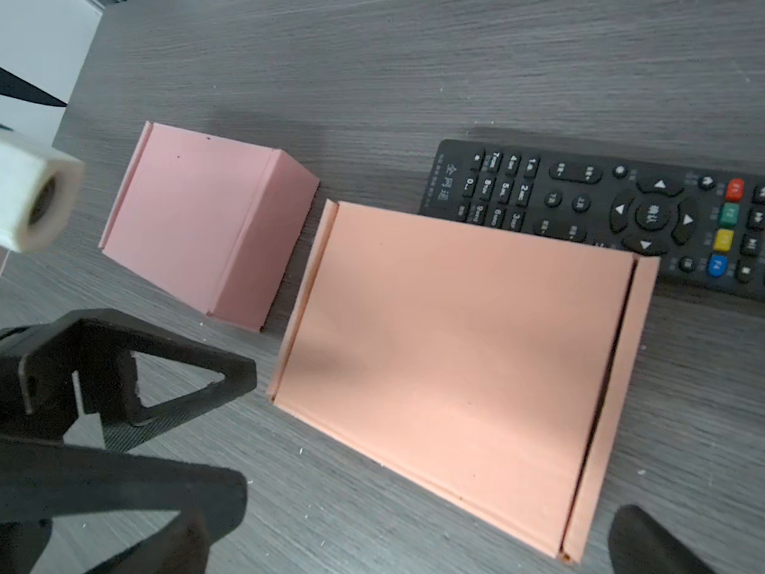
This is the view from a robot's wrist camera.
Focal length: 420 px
> How would the gripper need to translate, in its own coordinates, for its tips to touch the black remote at pixel x=681, y=216, in metres?
right by 0.110 meters, then up by 0.037 meters, then forward by 0.099 meters
